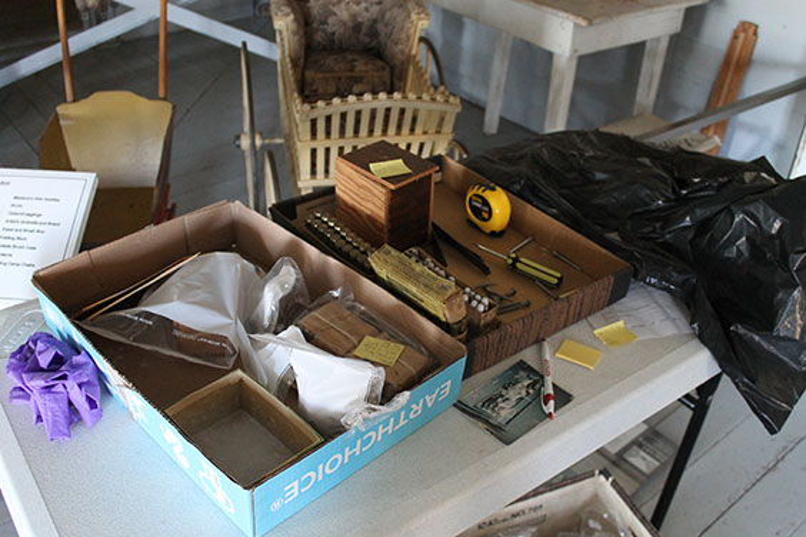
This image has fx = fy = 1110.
1. Can the hand, opened 0.04 metres, get around the small printed card @ (510,402)? Return a boolean.
False
2. Quick check: the purple latex glove wider than 0.071 metres? Return a boolean.
True
3. In the real world, how wide is the screwdriver?
Roughly 0.02 metres.
4. Is the screwdriver farther from the camera than the purple latex glove, or is it the other way around?
The screwdriver.
